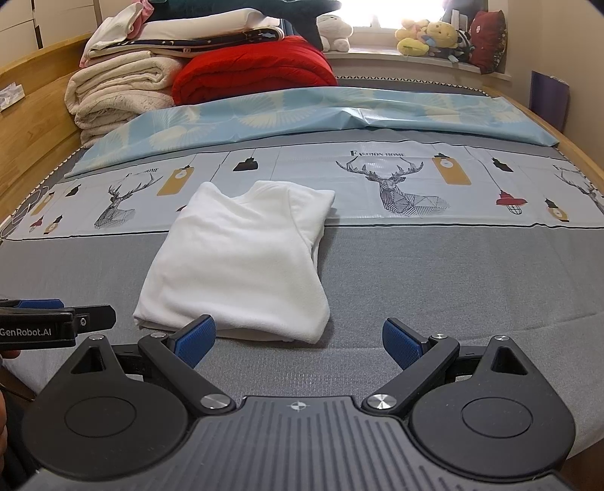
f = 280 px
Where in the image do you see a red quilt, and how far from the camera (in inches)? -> (253,71), 30.2 in
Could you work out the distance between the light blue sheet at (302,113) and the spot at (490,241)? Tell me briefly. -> I'd say 24.1 in.
